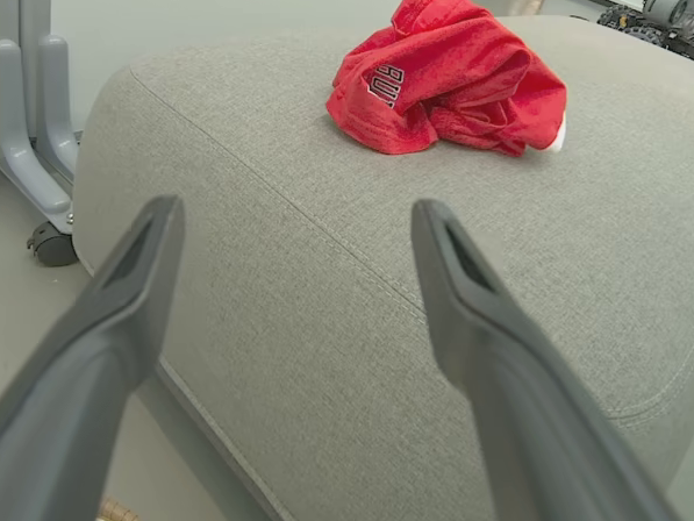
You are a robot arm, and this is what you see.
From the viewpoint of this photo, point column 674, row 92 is 30.5 inches away.
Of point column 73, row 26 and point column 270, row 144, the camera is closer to point column 270, row 144.
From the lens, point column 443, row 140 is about 18.3 inches away.
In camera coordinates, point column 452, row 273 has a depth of 3.4 inches.
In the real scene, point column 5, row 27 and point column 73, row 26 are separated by 3.7 inches, point to point.
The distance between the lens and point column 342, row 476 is 15.3 inches.
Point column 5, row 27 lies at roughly 25.6 inches from the camera.
